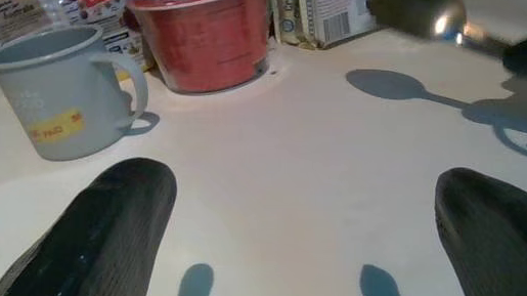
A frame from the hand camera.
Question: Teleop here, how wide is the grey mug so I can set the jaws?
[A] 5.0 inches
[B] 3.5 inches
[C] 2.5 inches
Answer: [B] 3.5 inches

